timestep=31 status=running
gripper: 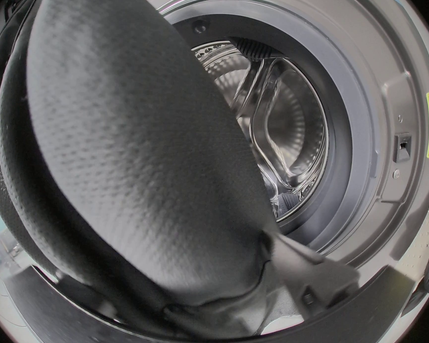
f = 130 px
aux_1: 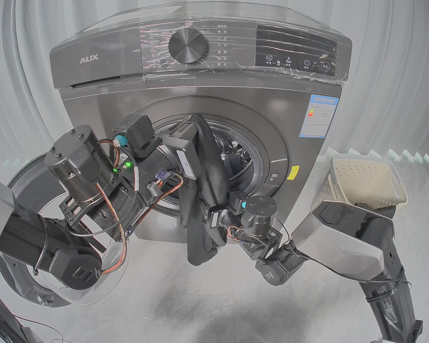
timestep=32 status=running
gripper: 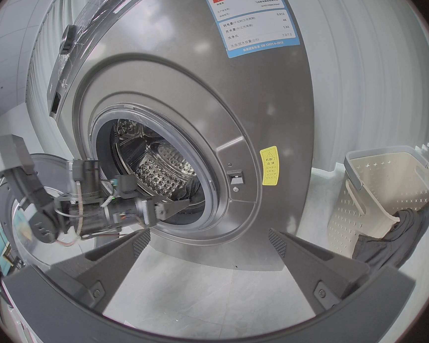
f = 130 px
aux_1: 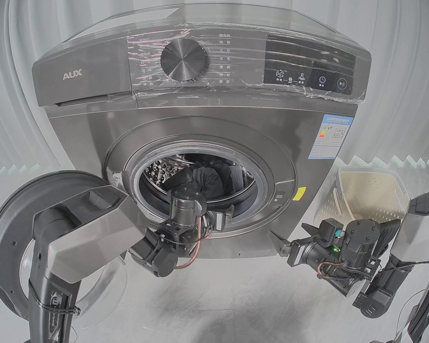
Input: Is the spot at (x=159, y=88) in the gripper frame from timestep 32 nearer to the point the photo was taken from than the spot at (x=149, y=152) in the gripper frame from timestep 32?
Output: yes
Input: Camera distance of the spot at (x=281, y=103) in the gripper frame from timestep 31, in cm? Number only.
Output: 30.8
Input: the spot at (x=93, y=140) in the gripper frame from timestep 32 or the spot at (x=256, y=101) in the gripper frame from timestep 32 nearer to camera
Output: spot at (x=256, y=101) in the gripper frame from timestep 32
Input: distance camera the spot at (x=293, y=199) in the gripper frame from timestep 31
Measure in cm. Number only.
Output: 34.0
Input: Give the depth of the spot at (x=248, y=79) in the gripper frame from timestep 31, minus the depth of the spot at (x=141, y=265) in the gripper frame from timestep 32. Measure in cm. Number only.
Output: -22.8
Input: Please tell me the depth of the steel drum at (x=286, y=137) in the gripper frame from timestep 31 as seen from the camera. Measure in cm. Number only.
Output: 33.7
